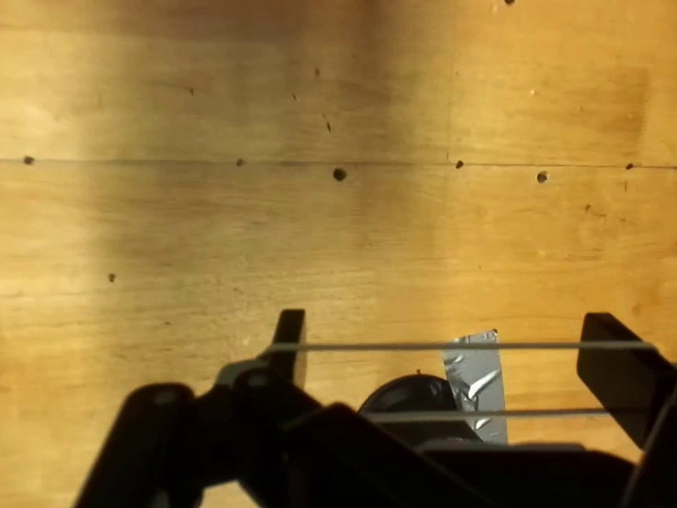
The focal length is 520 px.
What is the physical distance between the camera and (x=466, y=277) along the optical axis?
1.310 feet

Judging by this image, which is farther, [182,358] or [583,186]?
[583,186]

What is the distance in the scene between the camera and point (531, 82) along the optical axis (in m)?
0.374

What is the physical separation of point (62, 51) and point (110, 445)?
297 millimetres

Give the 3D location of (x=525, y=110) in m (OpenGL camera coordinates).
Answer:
(0.137, 0.105, -0.378)

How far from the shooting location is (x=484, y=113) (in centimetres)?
37.2

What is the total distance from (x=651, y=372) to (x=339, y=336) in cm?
27.7

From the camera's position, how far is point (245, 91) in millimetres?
339

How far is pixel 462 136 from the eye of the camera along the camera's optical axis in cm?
37.3

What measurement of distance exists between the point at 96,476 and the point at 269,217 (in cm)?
28.1

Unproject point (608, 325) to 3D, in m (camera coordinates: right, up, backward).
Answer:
(0.076, -0.020, -0.143)

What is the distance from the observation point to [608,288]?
42.5 centimetres

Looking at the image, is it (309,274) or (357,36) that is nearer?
(357,36)

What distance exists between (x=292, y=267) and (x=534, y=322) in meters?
0.205

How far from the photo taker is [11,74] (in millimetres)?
312

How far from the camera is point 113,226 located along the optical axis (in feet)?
1.122

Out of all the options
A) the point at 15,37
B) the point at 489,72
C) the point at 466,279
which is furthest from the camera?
the point at 466,279
